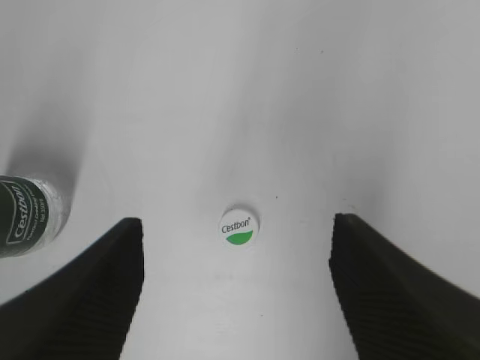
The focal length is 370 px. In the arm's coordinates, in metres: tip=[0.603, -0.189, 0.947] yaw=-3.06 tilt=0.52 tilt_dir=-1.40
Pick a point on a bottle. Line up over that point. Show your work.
Bottle: at (34, 208)
Where the gripper would land: (244, 217)
Error right in the image ≈ -0.139 m
Error up in the image ≈ 0.009 m
Image right, in the arm's axes = (cos(yaw), sin(yaw)) = (cos(-3.06), sin(-3.06)) = (-0.997, -0.082)
Image up, in the arm's axes = (-sin(yaw), cos(yaw)) = (0.082, -0.997)
Move = error right × image right + error up × image up = -0.139 × (-0.997, -0.082) + 0.009 × (0.082, -0.997) = (0.139, 0.002) m
New position = tip + move = (0.603, -0.189) + (0.139, 0.002) = (0.742, -0.187) m
Length of the move = √(0.139² + 0.002²) = 0.139 m
Lined up before moving (within 0.02 m)? 0.139 ≥ 0.02, so no
